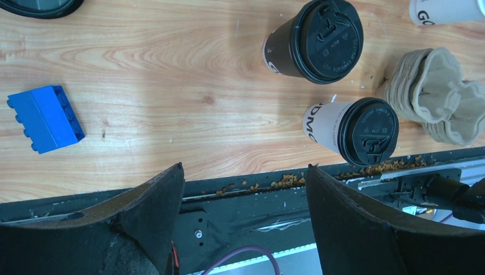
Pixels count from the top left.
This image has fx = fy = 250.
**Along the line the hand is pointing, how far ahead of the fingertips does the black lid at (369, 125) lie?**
The black lid at (369, 125): 12.3cm.

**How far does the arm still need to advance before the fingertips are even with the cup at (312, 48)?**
That'd be 15.1cm.

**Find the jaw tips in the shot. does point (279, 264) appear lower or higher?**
In the shot, point (279, 264) appears lower than the jaw tips.

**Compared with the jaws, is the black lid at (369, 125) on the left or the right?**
For the black lid at (369, 125), it's right.

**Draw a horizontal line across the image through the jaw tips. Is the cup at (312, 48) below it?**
No.

